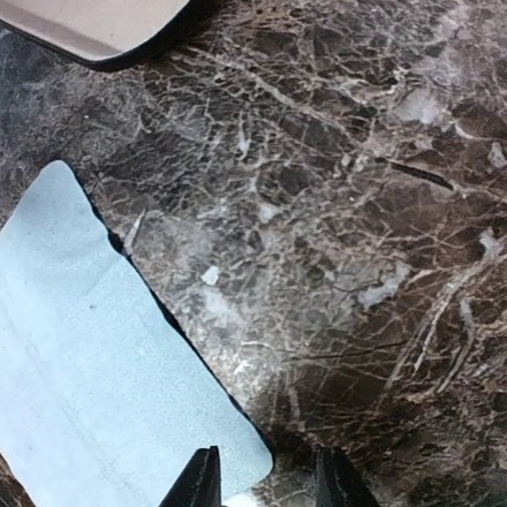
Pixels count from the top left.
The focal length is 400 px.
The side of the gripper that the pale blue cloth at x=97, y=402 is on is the left.
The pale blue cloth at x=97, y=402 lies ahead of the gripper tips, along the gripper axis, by 33 mm.
